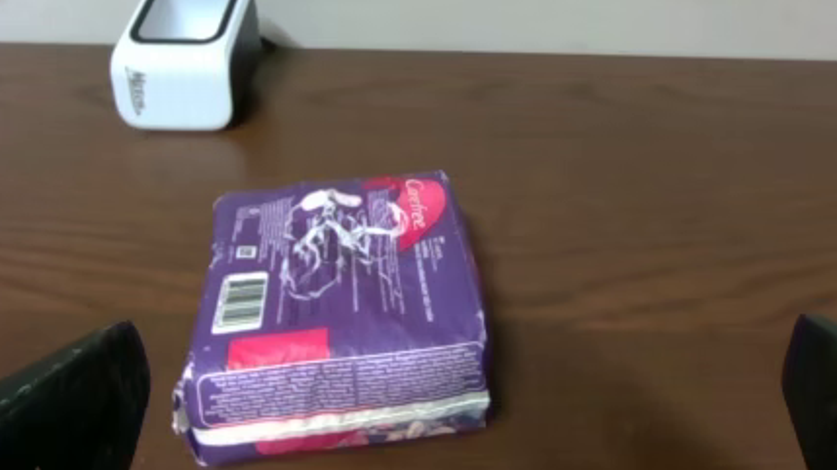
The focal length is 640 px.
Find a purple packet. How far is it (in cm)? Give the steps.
Location: (342, 311)
Edge pixels: (195, 334), (481, 295)
Size in the image = √((481 - 195)² + (334 - 295)²) = 289 px
Physical size ≈ 10.7 cm
Distance = focal length · physical size / size in the image = 640 · 10.7 / 289 = 23.7 cm
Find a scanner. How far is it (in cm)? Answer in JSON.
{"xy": [188, 53], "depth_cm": 44.4}
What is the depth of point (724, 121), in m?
0.489
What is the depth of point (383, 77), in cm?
55.8
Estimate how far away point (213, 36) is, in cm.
45.6
